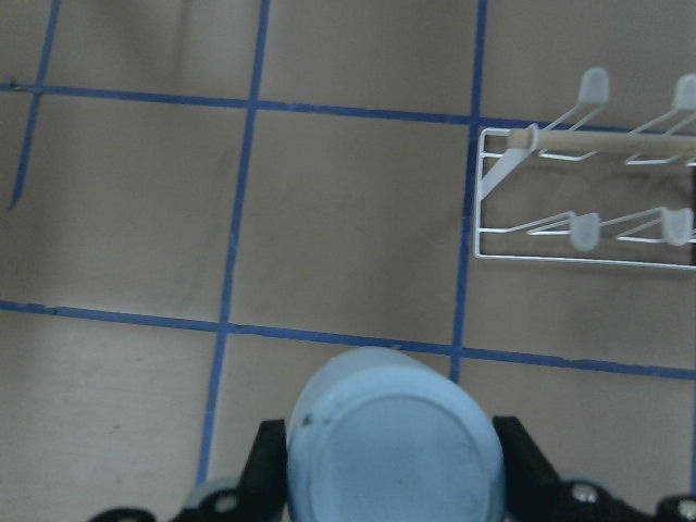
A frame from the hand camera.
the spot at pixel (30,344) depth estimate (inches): 20.8
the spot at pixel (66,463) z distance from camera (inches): 20.2
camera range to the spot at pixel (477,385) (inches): 19.7
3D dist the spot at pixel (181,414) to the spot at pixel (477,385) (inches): 11.8
